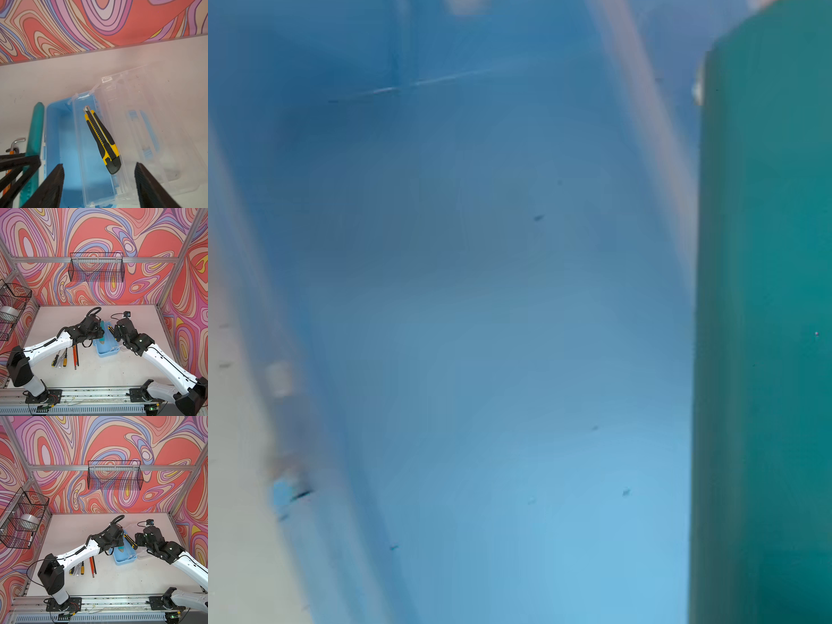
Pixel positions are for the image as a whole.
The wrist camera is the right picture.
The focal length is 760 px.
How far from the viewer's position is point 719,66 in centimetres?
8.4

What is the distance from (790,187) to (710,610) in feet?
0.14

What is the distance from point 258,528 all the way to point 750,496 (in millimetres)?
209

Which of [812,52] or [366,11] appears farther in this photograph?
[366,11]

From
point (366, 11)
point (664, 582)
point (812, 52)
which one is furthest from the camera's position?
point (664, 582)

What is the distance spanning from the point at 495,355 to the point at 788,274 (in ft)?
0.65

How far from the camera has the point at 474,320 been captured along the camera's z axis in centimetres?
27.5

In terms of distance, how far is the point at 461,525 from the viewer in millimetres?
265

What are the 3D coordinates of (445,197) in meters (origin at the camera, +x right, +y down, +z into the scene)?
(-0.021, -0.037, 0.281)

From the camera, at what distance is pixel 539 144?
11.33 inches

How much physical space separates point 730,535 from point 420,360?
0.20 meters

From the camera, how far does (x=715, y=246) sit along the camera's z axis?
0.08 metres

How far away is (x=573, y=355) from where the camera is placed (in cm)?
27.7

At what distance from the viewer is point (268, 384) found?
199 millimetres

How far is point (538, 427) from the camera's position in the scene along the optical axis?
27.2 cm

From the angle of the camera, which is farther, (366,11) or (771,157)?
(366,11)

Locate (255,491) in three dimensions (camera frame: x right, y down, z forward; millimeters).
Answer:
(-70, 49, 264)
